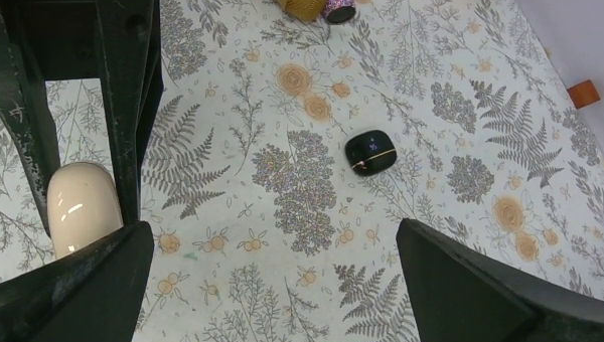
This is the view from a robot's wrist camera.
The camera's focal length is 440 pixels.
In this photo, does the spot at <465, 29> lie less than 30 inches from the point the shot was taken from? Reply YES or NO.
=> YES
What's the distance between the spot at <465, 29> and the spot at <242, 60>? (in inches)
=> 12.1 inches
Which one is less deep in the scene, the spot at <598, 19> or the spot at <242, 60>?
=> The spot at <242, 60>
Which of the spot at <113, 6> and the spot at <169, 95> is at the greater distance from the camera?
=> The spot at <169, 95>
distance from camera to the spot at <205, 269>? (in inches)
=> 15.5 inches
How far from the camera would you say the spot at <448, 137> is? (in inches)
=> 20.4 inches
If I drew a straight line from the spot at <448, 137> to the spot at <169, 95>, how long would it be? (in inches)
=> 12.5 inches
